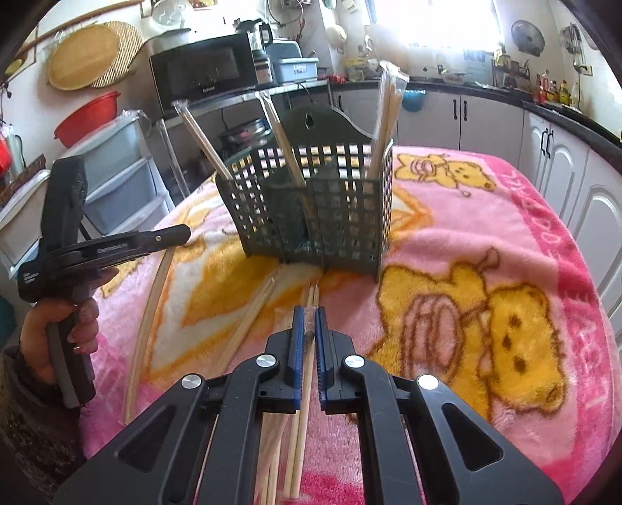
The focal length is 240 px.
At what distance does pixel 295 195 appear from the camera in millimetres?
233

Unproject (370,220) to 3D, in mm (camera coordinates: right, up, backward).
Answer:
(52, 30, -196)

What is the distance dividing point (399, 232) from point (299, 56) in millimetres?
1647

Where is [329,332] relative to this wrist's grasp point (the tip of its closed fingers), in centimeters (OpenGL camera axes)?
(0.8, 0.3, 2.9)

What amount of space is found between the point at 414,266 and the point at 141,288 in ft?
1.23

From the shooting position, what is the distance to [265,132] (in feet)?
3.31

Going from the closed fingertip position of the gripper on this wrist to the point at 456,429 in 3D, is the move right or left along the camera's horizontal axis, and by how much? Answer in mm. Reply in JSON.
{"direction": "right", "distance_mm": 44}

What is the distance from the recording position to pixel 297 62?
1082 mm

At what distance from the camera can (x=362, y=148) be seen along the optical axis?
0.734 ft

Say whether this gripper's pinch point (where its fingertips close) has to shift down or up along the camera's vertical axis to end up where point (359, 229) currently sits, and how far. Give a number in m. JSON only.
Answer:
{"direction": "up", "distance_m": 0.060}

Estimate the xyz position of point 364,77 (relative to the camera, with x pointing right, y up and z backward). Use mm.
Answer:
(405, 1304, -1352)

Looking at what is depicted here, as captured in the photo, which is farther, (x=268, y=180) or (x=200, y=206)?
(x=200, y=206)

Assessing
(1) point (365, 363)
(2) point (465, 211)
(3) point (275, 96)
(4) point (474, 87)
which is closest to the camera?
(1) point (365, 363)

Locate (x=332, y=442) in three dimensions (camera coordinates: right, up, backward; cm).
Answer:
(1.6, -12.9, -12.7)

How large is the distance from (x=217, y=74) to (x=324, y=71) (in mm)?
1045

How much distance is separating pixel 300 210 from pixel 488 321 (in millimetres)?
221

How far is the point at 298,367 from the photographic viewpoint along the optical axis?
0.08 metres

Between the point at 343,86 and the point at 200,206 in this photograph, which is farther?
the point at 343,86

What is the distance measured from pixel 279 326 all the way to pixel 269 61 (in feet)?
4.13

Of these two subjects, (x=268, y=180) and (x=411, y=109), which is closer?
(x=268, y=180)

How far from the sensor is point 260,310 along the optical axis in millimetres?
232

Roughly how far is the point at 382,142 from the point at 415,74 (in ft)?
6.32

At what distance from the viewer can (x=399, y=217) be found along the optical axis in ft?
1.01

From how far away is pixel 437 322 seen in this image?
7.21 inches

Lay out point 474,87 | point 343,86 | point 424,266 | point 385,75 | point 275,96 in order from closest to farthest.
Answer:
point 385,75 → point 424,266 → point 474,87 → point 343,86 → point 275,96

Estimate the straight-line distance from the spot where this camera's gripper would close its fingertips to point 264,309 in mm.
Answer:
114

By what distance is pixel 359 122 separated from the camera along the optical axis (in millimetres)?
1413
